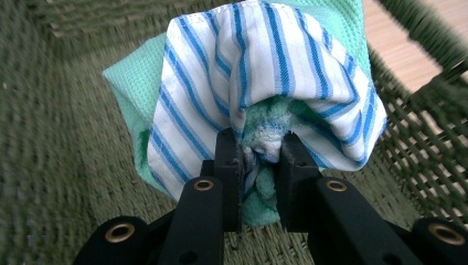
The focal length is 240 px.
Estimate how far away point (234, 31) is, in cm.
9.0
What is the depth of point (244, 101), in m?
0.082
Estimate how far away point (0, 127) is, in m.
0.142
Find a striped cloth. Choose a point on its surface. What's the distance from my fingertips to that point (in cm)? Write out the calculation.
Where the fingertips would meet: pixel (254, 148), depth ≈ 11.4 cm
Striped cloth: pixel (252, 53), depth ≈ 8.3 cm
Ahead = object depth - fingertip depth = 8.3 - 11.4 = -3.1 cm
Right of the fingertips ≈ -0.3 cm
Down from the fingertips ≈ -3.5 cm
Total distance = √(ahead² + right² + down²) = √((-3.1)² + (-0.3)² + (-3.5)²) = 4.7 cm
